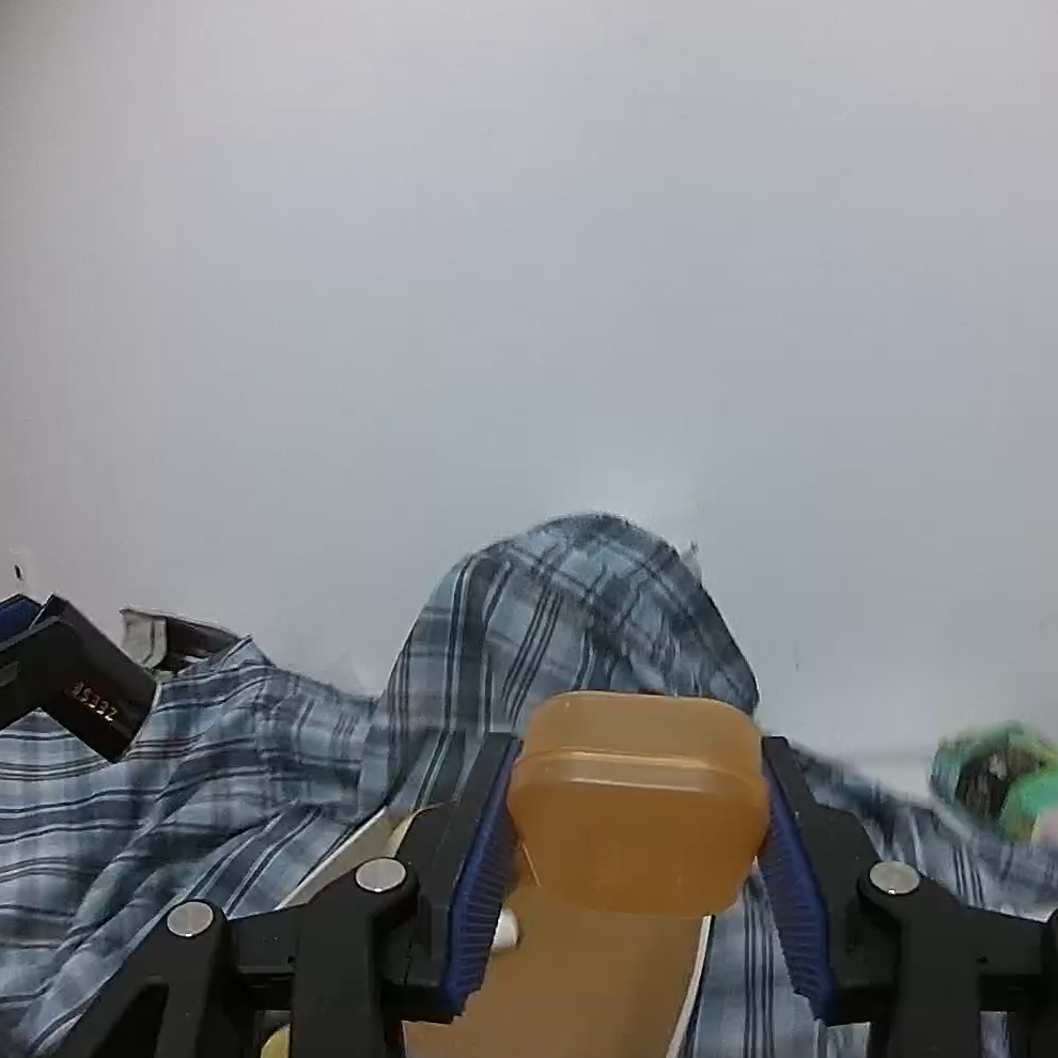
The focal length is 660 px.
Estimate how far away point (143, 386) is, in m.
0.603
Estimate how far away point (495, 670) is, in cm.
43.5
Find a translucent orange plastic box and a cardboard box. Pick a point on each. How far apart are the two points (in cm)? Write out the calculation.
Translucent orange plastic box: at (637, 805), depth ≈ 9.7 cm
Cardboard box: at (568, 1002), depth ≈ 31.3 cm
Gap across the image ≈ 20.4 cm
Depth gap = 31.3 - 9.7 = 21.6 cm
Distance = √(gap across the image² + depth gap²) = √(20.4² + 21.6²) = 29.7 cm
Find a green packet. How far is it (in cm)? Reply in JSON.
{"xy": [1011, 764], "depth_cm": 43.6}
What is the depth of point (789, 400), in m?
0.511
